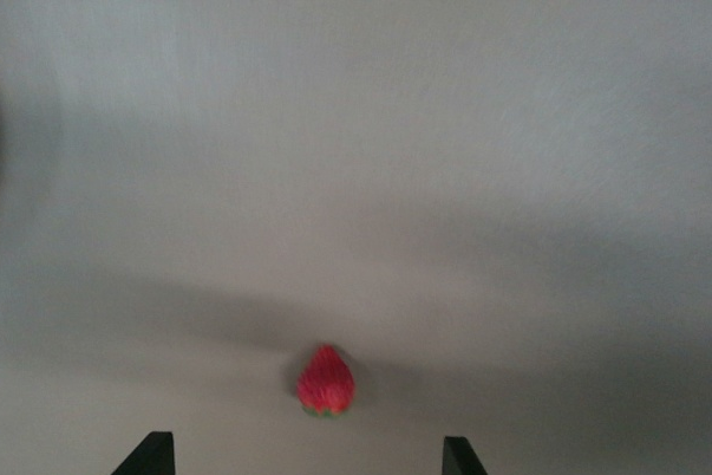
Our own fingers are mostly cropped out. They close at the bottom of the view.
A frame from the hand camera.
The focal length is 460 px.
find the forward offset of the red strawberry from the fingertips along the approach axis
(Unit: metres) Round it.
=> 0.08
